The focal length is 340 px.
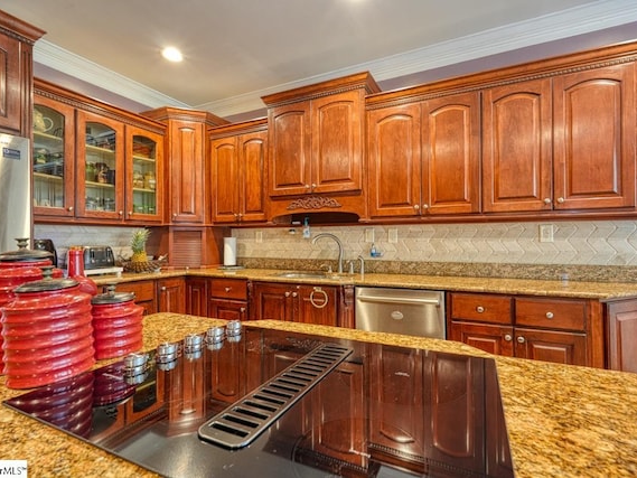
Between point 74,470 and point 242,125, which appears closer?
point 74,470

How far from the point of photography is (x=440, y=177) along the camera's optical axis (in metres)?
2.51

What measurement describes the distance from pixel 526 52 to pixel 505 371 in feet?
9.16

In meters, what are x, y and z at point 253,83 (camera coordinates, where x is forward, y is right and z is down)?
(3.48, -0.66, -1.59)

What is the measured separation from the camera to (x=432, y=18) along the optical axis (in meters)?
2.46

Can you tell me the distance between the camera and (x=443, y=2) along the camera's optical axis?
7.51 ft

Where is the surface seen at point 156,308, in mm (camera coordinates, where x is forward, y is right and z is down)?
(2992, -1406, 604)

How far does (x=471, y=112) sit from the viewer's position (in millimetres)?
2408

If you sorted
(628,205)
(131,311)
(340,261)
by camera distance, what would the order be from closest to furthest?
(131,311), (628,205), (340,261)

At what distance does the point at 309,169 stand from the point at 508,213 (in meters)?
1.60

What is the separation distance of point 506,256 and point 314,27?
229cm

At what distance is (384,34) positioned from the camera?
8.69ft

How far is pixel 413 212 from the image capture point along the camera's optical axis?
2598 mm

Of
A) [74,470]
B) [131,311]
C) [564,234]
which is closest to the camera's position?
[74,470]

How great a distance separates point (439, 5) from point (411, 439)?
272 cm

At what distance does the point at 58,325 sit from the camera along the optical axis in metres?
0.72

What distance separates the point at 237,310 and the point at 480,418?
2.66 metres

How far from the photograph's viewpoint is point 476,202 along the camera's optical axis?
240cm

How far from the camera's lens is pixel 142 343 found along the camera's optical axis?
3.32 ft

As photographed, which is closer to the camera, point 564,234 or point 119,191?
point 564,234

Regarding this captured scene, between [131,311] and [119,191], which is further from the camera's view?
[119,191]

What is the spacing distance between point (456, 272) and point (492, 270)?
0.27 m

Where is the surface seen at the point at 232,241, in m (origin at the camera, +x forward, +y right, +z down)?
(3.70, -0.93, 0.02)
